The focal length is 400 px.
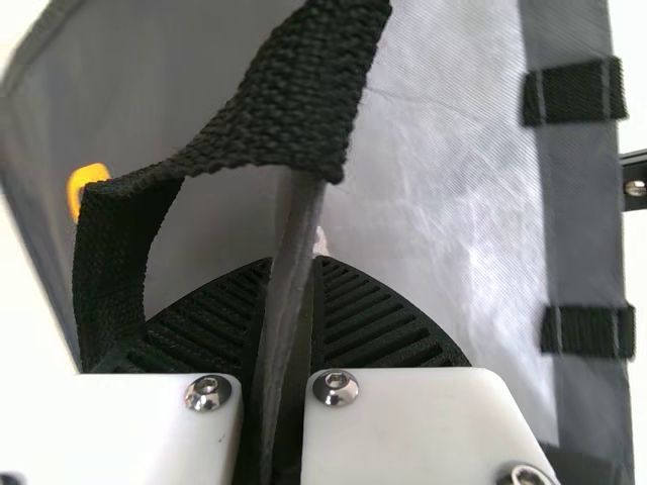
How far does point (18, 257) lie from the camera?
1.246ft

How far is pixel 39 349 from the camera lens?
1.266 feet

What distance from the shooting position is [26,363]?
0.378m

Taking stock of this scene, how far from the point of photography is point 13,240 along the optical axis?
37.8 cm

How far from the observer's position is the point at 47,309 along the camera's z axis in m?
0.392
